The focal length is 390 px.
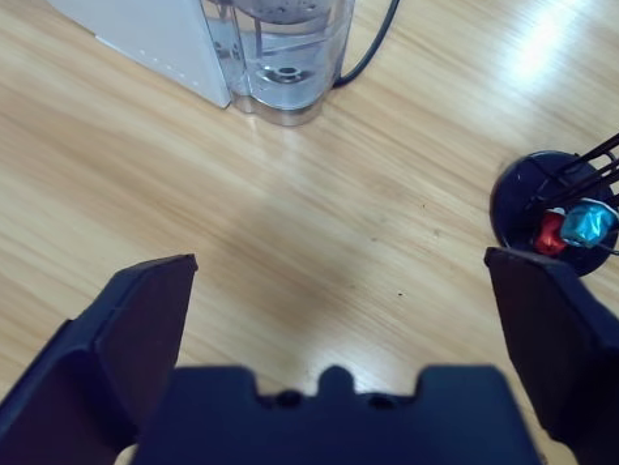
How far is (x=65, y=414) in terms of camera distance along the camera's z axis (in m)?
0.068

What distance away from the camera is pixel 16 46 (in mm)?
351

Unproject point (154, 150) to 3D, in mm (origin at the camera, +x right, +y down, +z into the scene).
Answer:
(-124, -65, 331)

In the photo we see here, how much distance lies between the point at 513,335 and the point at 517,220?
245 millimetres

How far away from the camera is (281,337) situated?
29.7 centimetres

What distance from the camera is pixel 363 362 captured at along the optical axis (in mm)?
294

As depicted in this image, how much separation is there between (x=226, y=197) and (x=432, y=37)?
23.4 centimetres

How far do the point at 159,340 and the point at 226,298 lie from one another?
0.211m

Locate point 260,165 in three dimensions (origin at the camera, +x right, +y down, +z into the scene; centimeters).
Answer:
(-4.0, -5.5, 33.0)

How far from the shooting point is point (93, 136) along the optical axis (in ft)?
1.091

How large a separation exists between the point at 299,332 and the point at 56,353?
23.9 centimetres

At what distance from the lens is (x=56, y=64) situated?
13.68 inches

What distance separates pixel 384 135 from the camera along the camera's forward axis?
0.340 meters

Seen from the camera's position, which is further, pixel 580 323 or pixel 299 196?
pixel 299 196

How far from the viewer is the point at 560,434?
76mm

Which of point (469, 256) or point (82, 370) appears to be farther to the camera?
point (469, 256)

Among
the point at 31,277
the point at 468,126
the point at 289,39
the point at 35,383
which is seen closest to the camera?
the point at 35,383

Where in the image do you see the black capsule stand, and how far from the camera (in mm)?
(520, 195), 315 mm
